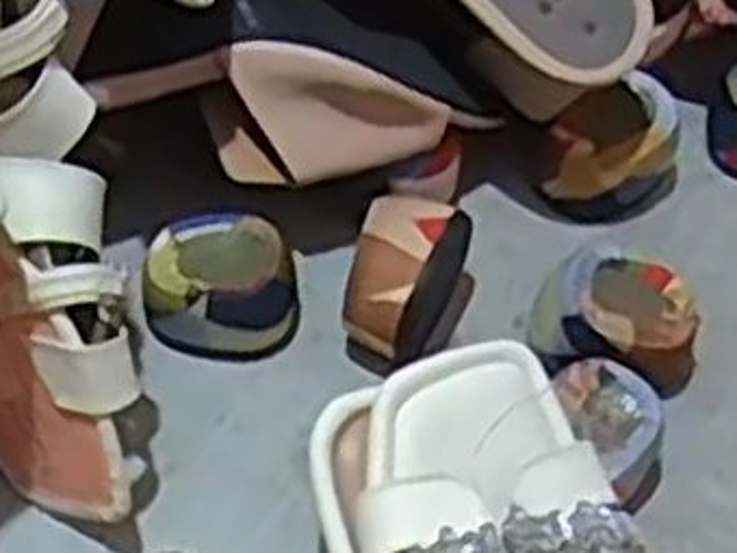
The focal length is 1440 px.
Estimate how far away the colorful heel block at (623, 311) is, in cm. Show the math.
Endpoints: (529, 314), (695, 361)
Physical span ≈ 6.9 cm
Span in pixels = sqrt((695 - 529)^2 + (361 - 314)^2) = 173 px
Distance = focal length * physical span / span in pixels = 1440 * 6.9 / 173 = 57.4 cm
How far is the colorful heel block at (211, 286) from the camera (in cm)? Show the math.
Endpoints: (141, 286), (298, 286)
Physical span ≈ 6.3 cm
Span in pixels = 298 - 141 = 157 px
Distance = focal length * physical span / span in pixels = 1440 * 6.3 / 157 = 57.8 cm
